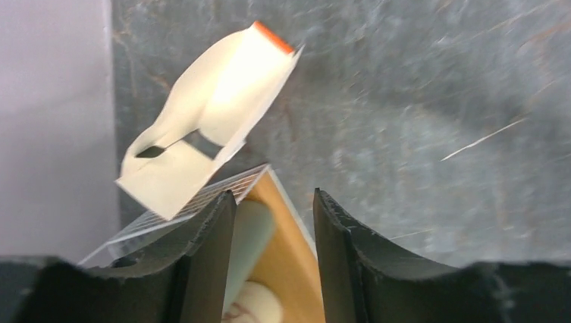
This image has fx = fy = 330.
Input: which one is more distant point (192,226) or point (227,33)
Output: point (227,33)
Input: Range to point (127,140), in centimetres? Digits only.
Output: 41.4
Input: How far does point (302,173) lie from the point of view of this shot, in centimetres? Digits only.
Output: 34.9
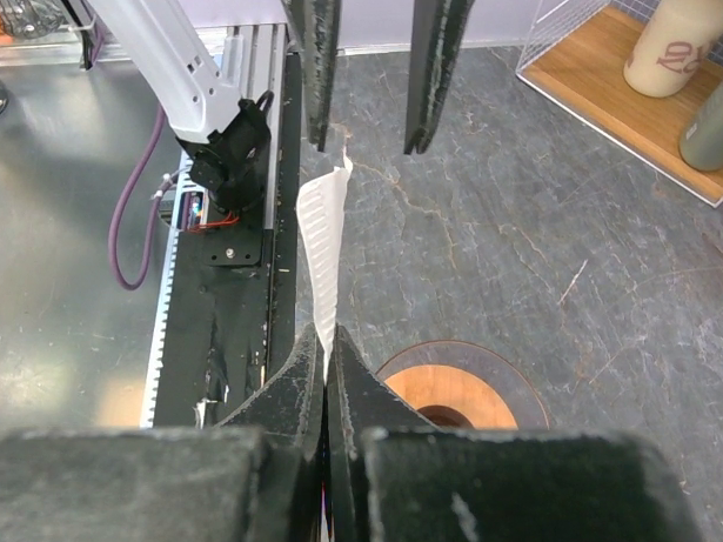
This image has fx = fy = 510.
Input: which one is more distant point (308,218) or point (499,269)
Output: point (499,269)
Input: Range to point (596,138), in centimetres? Digits only.
Output: 66.7
Input: How far does point (654,205) lie from the point of view of this shot, in centimetres? Digits only.
Output: 62.2
